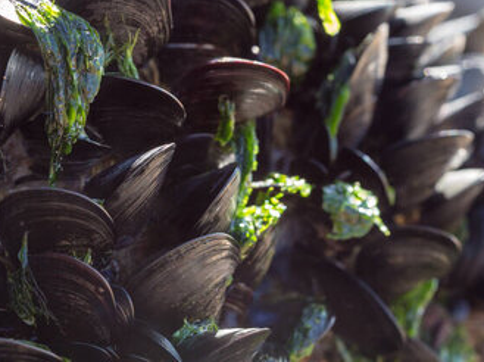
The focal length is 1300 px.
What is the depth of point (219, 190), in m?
0.47
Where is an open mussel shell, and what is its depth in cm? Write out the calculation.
Location: (364, 90)
Edge pixels: (347, 146), (383, 25)
Span in pixels = sqrt((383 - 347)^2 + (146 - 25)^2) = 126 px
Actual span: about 5.3 cm
Depth = focal length * actual span / span in pixels = 1300 * 5.3 / 126 = 54.7 cm
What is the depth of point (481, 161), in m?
0.61
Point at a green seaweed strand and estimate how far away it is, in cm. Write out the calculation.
Location: (65, 72)
Edge pixels: (55, 3), (55, 180)
Span in pixels = 180 - 3 = 177 px
Actual span: about 6.1 cm
Depth = focal length * actual span / span in pixels = 1300 * 6.1 / 177 = 44.8 cm
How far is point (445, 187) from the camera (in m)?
0.58
